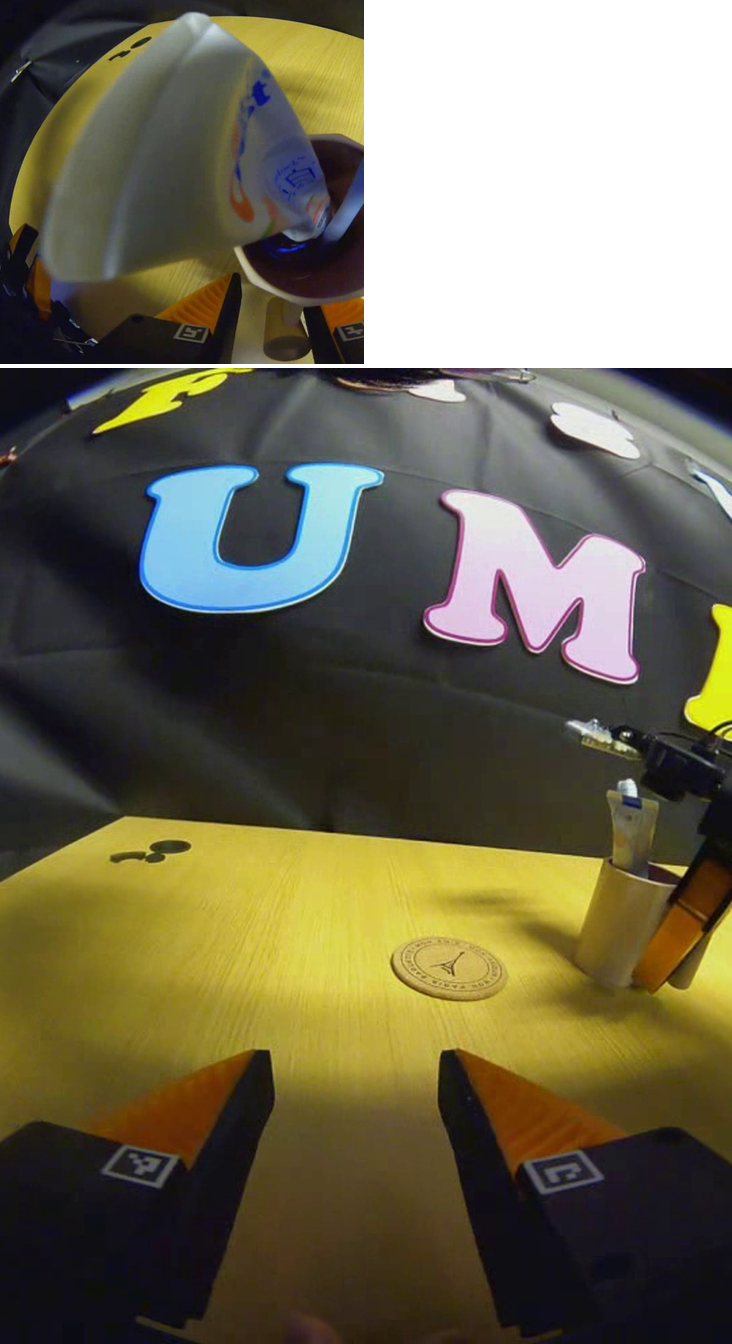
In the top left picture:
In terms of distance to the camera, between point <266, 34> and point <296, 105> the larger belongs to point <266, 34>.
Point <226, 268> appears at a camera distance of 157 mm.
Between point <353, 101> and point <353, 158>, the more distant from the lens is point <353, 101>.
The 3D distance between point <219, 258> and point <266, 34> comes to 375 mm.
